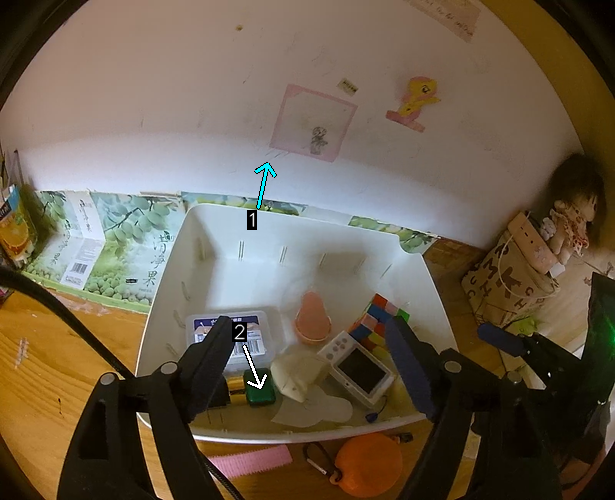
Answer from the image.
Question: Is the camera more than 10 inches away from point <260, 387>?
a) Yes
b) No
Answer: b) No

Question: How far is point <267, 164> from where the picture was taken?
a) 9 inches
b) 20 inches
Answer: a) 9 inches

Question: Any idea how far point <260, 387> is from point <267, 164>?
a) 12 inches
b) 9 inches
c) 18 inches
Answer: b) 9 inches

